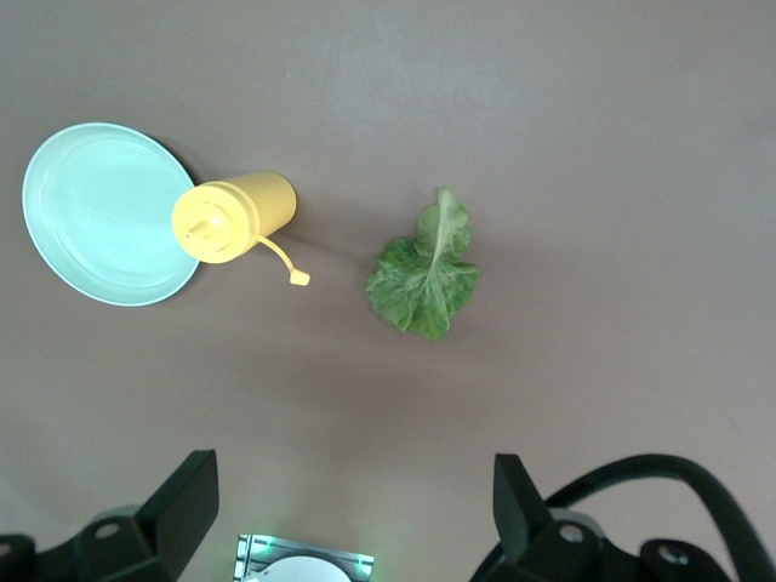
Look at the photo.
How wide is the lettuce leaf, for grasping purposes? No need to be exact.
Somewhere near 0.11 m.
Where along the depth axis is the yellow squeeze bottle, counting from the camera? No need to be exact.
Estimated at 0.36 m.
Please estimate the real-world length of the lettuce leaf, taking its longest visible dimension. No need to be exact.
It's 0.15 m long.
What distance separates the yellow squeeze bottle at (229, 217) from the mint-green plate at (103, 212)? No need to be exact.
I get 0.26 m.
